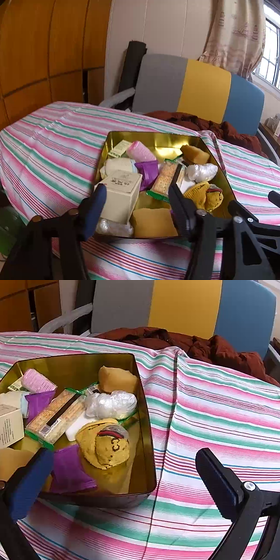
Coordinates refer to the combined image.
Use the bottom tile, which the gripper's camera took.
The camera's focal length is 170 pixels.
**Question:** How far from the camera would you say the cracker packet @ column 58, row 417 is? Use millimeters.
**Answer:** 230

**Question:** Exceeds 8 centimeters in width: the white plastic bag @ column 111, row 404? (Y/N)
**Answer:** N.

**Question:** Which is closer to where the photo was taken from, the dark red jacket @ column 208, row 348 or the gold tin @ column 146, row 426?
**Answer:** gold tin

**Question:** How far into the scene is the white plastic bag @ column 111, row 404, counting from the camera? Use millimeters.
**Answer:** 236

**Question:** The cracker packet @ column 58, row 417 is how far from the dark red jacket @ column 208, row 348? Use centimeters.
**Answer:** 71.6

